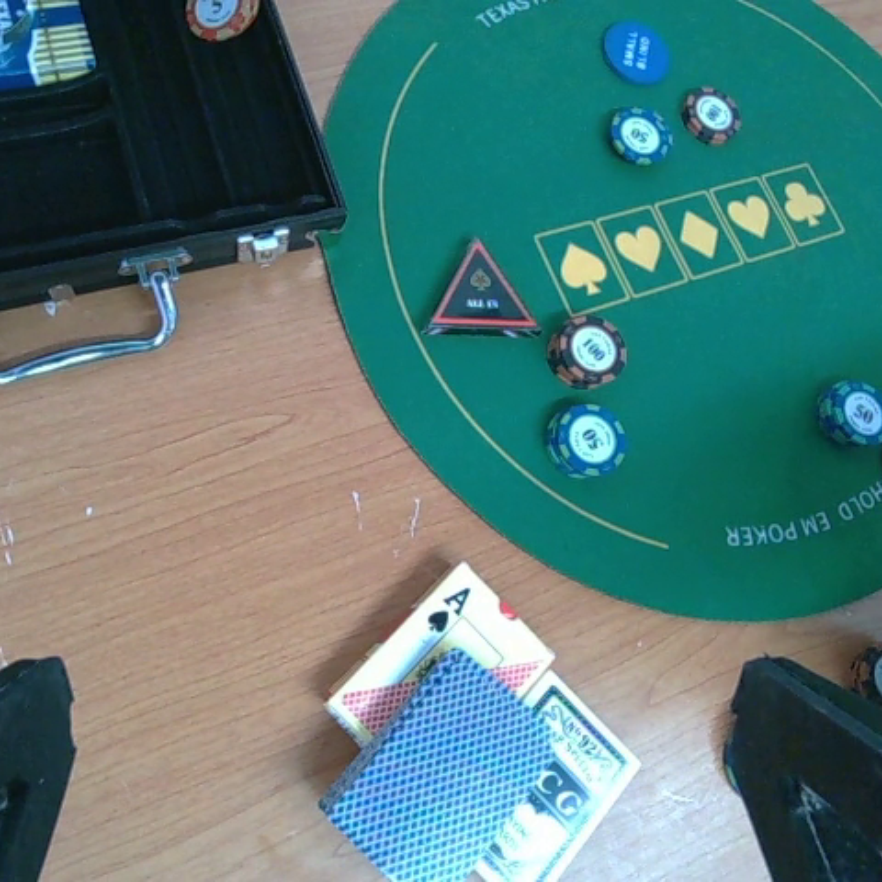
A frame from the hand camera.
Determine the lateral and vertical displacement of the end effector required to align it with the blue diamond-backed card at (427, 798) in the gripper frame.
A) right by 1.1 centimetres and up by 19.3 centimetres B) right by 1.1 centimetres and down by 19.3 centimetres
B)
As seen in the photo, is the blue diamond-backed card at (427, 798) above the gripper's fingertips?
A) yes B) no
B)
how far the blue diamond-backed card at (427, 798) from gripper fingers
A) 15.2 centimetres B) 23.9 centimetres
B)
